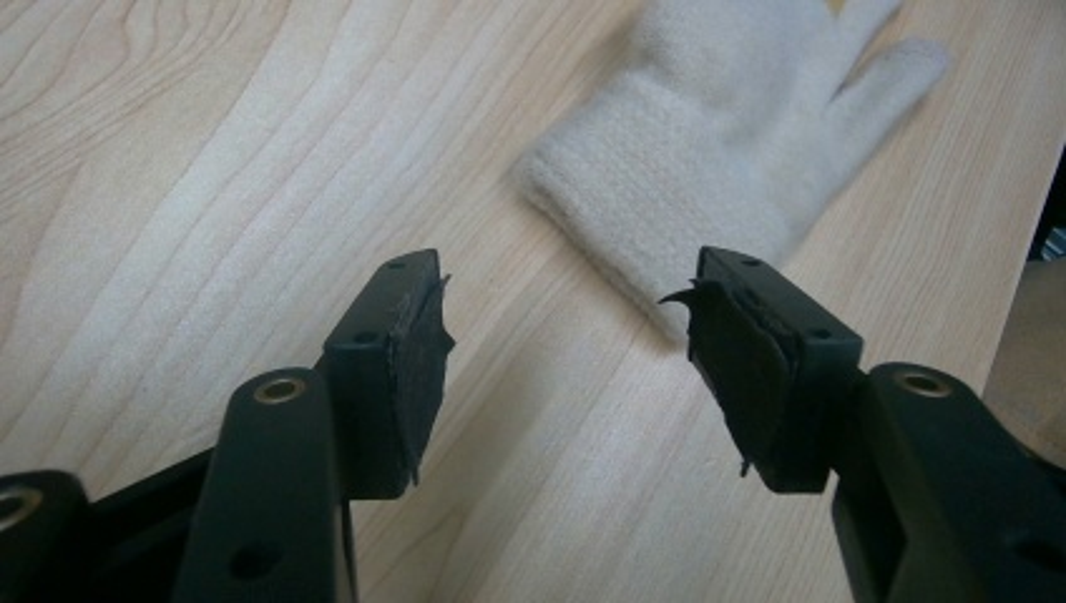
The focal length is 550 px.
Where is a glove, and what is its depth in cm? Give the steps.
Pixel: (705, 157)
Opposite edges: (635, 42), (822, 202)
Span in pixels = √((822 - 635)² + (202 - 42)²) = 246 px
Actual span ≈ 8.5 cm
Distance from the camera = focal length · actual span / span in pixels = 550 · 8.5 / 246 = 19.0 cm
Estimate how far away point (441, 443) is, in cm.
14.2
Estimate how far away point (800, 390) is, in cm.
7.5
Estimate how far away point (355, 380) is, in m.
0.076
